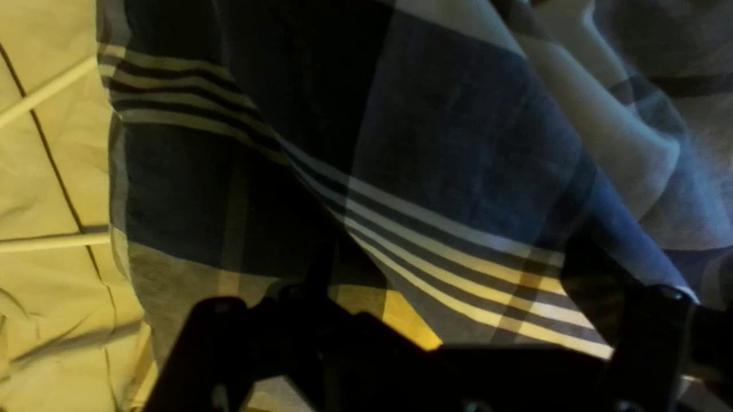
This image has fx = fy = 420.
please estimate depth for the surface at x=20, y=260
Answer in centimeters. 27.1 cm.
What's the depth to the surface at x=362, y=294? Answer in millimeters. Looks like 212 mm.
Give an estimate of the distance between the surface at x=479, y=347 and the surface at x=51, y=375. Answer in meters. Approximately 0.323 m.
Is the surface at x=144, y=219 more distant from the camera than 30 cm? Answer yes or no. no
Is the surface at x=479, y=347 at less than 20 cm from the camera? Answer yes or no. yes
